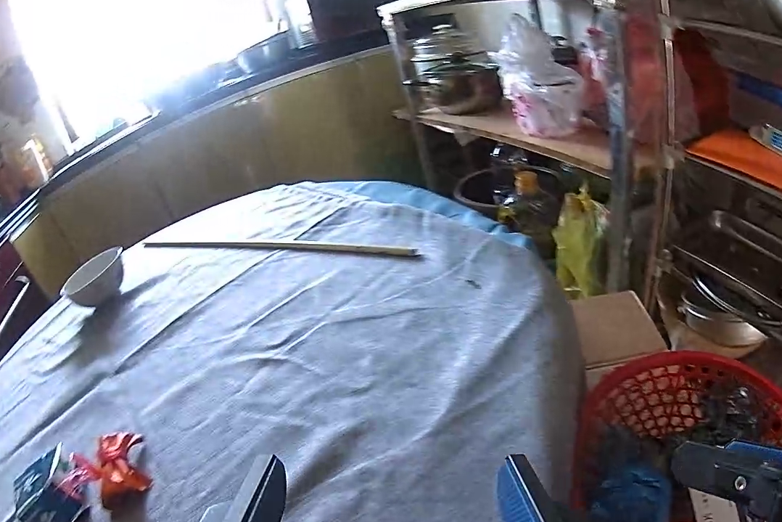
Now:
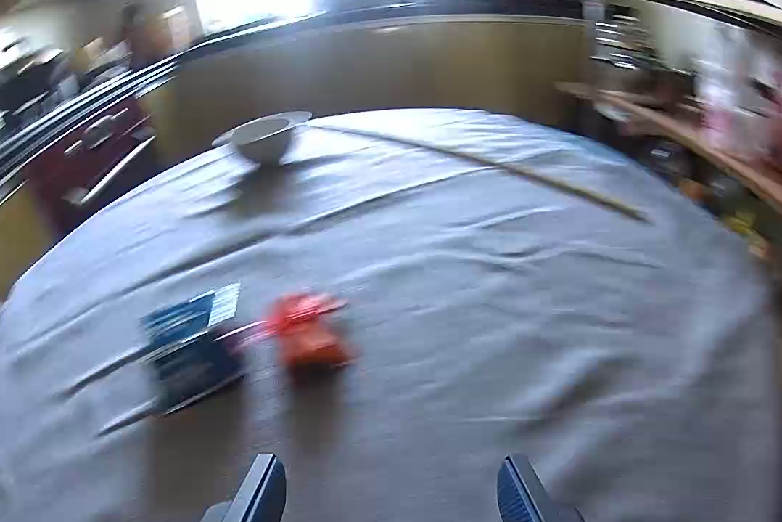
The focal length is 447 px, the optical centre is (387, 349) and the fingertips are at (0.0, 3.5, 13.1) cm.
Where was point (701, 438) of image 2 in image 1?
[440, 490]
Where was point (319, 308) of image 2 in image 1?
[119, 448]
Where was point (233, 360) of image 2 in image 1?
[77, 500]
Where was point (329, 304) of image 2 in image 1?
[127, 441]
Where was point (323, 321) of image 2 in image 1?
[124, 457]
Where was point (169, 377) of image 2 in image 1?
out of view
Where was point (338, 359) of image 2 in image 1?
[141, 485]
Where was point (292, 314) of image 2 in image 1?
[103, 457]
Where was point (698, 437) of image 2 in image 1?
[438, 489]
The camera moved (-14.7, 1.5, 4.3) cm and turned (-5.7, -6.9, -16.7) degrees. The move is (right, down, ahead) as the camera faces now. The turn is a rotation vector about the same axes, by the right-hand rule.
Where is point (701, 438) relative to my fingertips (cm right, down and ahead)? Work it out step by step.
In image 1: (440, 490)
Lens distortion: too large to triangulate
Estimated depth: about 21.7 cm
Right of the camera: about 18.9 cm
Down from the camera: about 5.4 cm
From the fingertips = (right, down, depth) - fingertips = (18.9, 5.4, 21.7) - (0.0, 3.5, 13.1) = (18.9, 1.9, 8.6) cm
Would the fingertips close on that exact spot? no
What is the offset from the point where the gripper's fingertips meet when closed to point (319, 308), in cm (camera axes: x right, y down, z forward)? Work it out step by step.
In image 1: (119, 448)
Lens distortion: too large to triangulate
Estimated depth: about 30.8 cm
Right of the camera = (x - centre x) * depth / focal length = (319 - 387) * 30.8 / 447 = -4.7 cm
Down from the camera = (y - centre y) * depth / focal length = (308 - 349) * 30.8 / 447 = -2.8 cm
From the fingertips = (right, down, depth) - fingertips = (-4.7, -2.8, 30.8) - (0.0, 3.5, 13.1) = (-4.7, -6.3, 17.7) cm
Would the fingertips close on that exact spot? no
